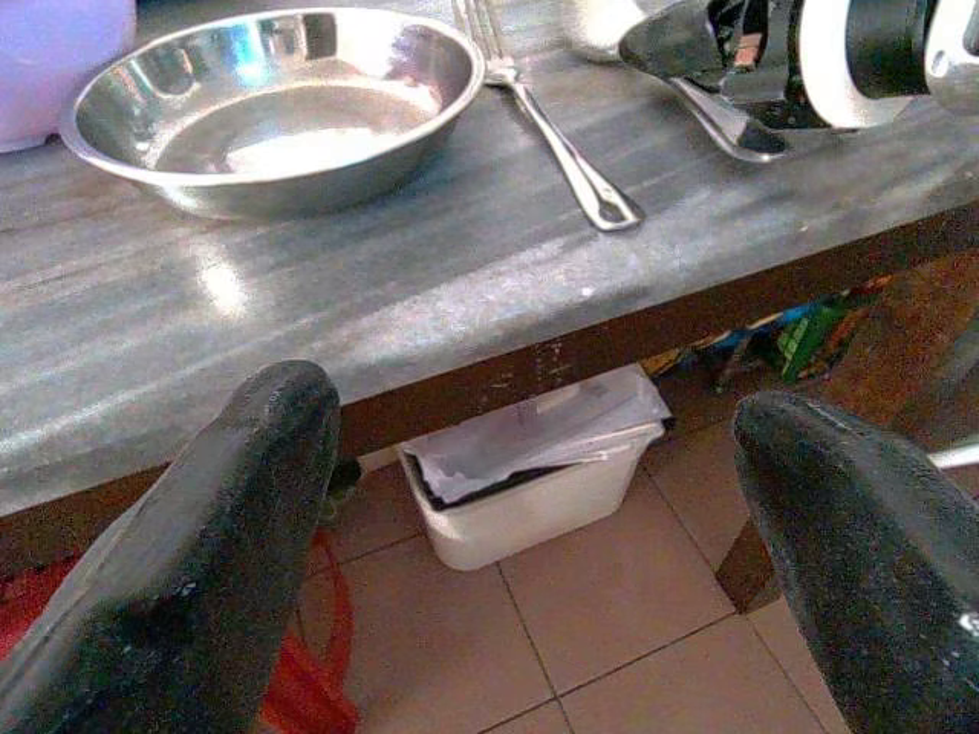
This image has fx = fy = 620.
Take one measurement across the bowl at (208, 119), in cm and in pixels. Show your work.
Physical size ~ 14.4 cm
Edge pixels: (60, 132), (473, 98)
Apparent size = sqrt((473 - 60)**2 + (132 - 98)**2) = 414 px
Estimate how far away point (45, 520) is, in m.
0.160
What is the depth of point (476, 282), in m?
0.195
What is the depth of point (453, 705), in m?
0.767
